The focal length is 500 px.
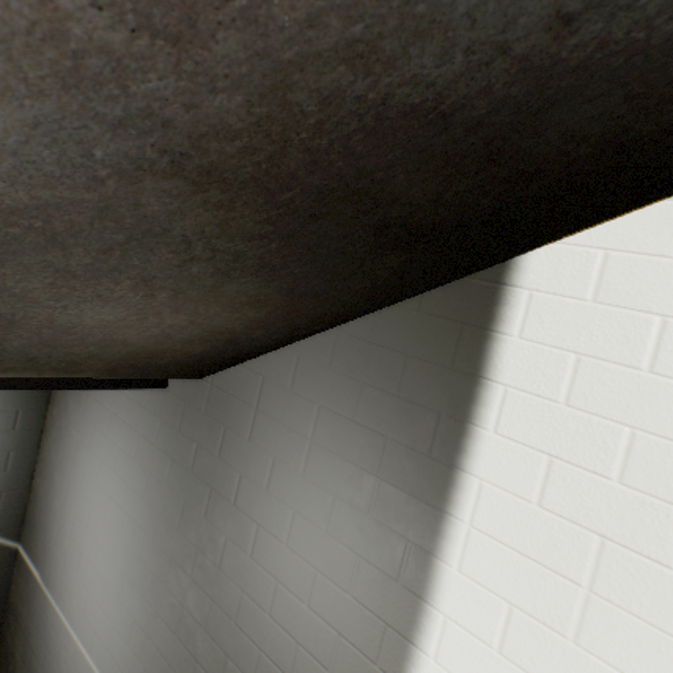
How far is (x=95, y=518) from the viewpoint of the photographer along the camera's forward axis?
3537 millimetres

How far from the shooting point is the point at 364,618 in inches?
79.0

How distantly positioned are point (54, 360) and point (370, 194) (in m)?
1.56

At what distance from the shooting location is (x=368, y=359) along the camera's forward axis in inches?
82.1

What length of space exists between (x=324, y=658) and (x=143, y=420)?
5.84 ft

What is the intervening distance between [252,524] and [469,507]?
1.18 metres

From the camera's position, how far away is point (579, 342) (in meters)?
1.53

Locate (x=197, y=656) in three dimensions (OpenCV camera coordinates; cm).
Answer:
(-70, 162, 268)

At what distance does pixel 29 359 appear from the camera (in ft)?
6.52

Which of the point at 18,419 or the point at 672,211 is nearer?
the point at 672,211

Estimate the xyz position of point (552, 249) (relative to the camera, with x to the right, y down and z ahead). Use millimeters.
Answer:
(717, -290, 1604)

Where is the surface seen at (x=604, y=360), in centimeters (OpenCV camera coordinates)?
(82, 7, 148)

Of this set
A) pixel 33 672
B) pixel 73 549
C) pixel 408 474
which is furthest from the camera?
pixel 33 672

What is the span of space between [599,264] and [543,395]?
0.45 meters

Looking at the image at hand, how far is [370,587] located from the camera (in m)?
2.00

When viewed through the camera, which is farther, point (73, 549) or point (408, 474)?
point (73, 549)

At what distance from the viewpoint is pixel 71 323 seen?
1668 mm

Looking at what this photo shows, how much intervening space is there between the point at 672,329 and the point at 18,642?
198 inches

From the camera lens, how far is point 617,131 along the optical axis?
1012mm

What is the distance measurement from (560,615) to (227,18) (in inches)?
68.5

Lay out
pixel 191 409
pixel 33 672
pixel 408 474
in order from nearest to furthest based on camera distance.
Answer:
pixel 408 474
pixel 191 409
pixel 33 672

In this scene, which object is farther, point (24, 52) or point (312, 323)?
point (312, 323)

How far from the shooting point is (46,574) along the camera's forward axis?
3962 millimetres
